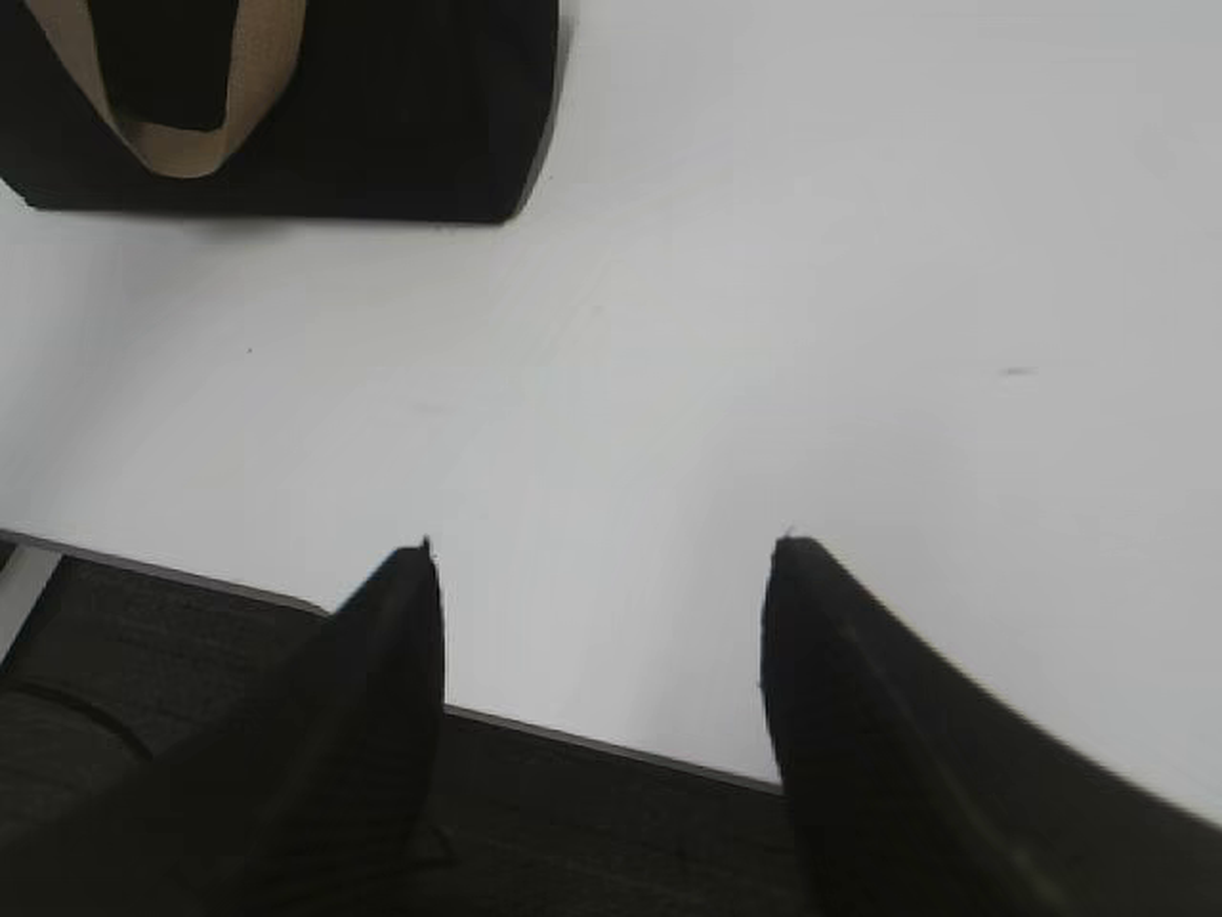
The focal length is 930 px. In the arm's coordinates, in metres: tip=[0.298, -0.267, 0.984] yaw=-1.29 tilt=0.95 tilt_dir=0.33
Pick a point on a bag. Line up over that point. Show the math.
Bag: pixel (365, 115)
Spot straight below the gripper: (640, 822)
Gap right in the image ≈ -0.101 m
Gap up in the image ≈ 0.258 m
Image right, in the arm's axes = (cos(yaw), sin(yaw)) = (cos(-1.29), sin(-1.29)) = (0.277, -0.961)
Image up, in the arm's axes = (-sin(yaw), cos(yaw)) = (0.961, 0.277)
Move = gap right × image right + gap up × image up = -0.101 × (0.277, -0.961) + 0.258 × (0.961, 0.277) = (0.220, 0.169) m
Target = tip + move = (0.298, -0.267) + (0.220, 0.169) = (0.518, -0.098) m
Length of the move = √(0.220² + 0.169²) = 0.277 m
Already lined up (within 0.02 m)? 0.277 ≥ 0.02, so no
